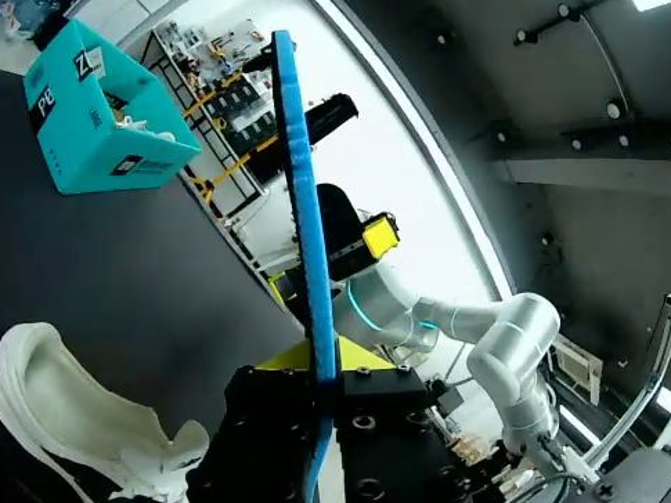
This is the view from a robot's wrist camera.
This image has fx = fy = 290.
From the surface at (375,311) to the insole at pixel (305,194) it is 42.7 cm.
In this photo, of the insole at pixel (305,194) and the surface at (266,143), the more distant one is the surface at (266,143).
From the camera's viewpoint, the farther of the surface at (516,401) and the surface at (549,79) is the surface at (549,79).
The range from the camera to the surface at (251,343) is 66.0 cm.
